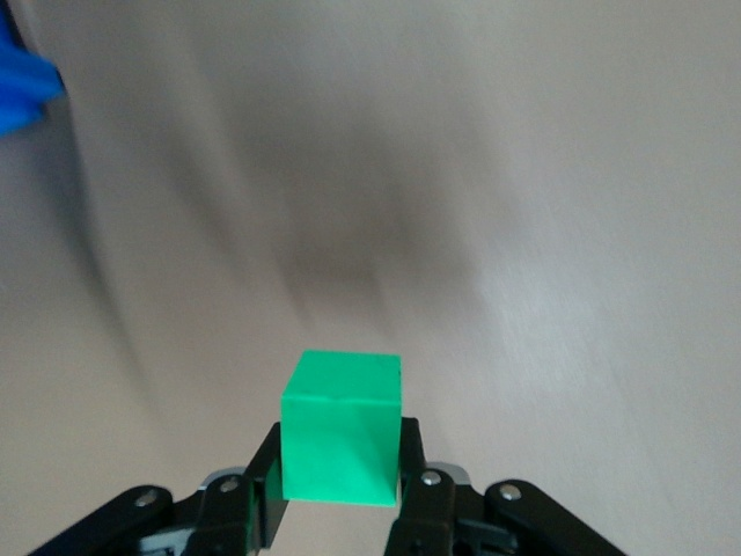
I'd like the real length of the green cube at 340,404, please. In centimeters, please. Around 4.7 centimeters
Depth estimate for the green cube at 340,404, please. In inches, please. Around 5.0 inches
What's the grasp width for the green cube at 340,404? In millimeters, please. Around 34 millimeters
